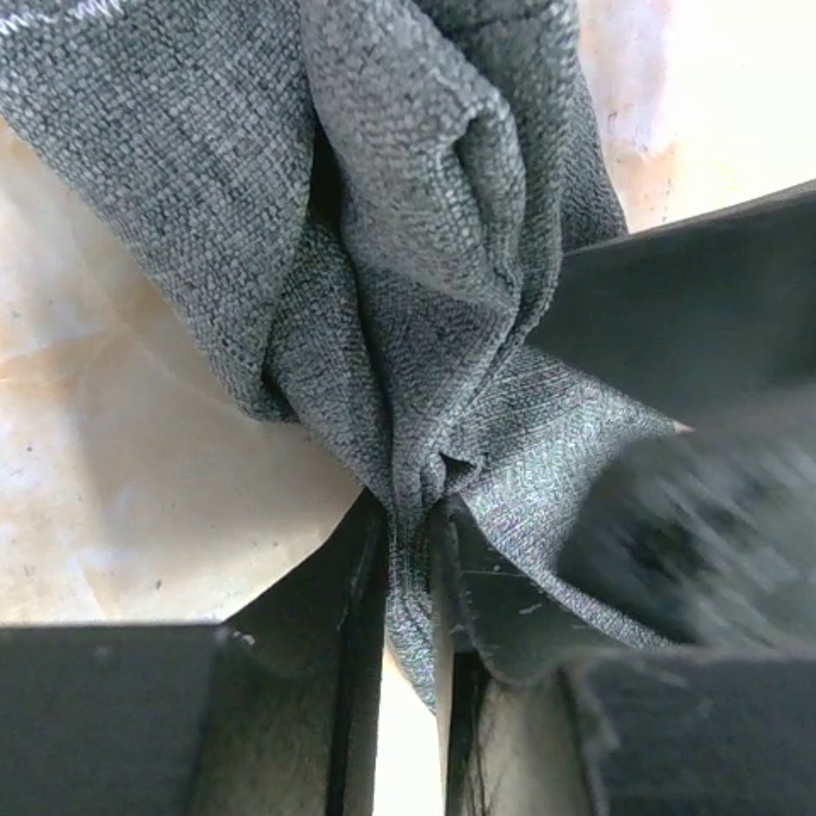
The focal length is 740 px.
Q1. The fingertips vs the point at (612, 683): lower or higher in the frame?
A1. higher

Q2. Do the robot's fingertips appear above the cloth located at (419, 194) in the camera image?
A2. no

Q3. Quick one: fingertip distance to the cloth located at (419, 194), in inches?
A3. about 2.8 in

